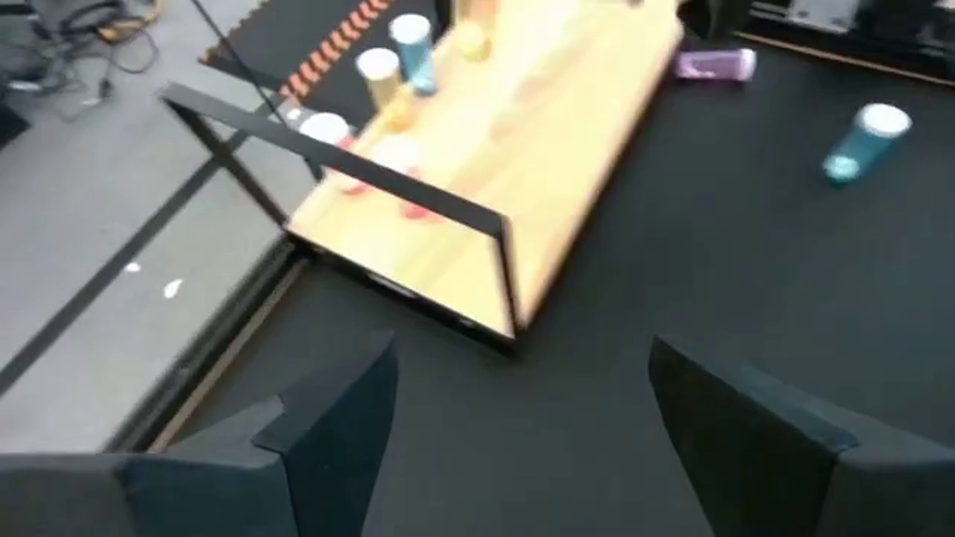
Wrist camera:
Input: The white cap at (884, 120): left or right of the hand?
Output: right
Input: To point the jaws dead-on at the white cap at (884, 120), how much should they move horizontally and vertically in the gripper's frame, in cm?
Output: right 28.1 cm; up 4.2 cm
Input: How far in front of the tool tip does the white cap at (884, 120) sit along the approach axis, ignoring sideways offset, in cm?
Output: 26.7 cm
